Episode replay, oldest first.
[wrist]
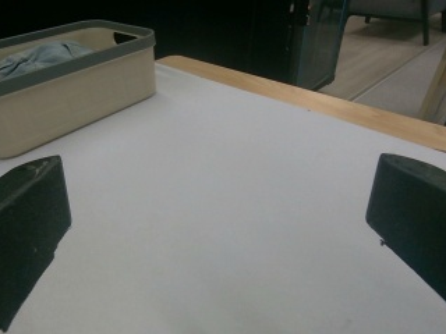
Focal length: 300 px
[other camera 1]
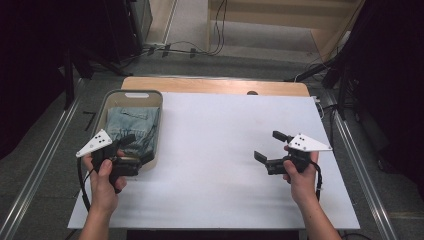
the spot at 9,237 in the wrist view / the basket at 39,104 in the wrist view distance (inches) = 12.8
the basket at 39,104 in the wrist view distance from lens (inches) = 12.8
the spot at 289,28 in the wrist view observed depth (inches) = 57.7
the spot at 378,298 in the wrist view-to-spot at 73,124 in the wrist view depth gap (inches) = 6.5
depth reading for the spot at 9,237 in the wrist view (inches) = 2.3
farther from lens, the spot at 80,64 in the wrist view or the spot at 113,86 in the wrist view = spot at 113,86 in the wrist view
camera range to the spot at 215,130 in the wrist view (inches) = 14.8
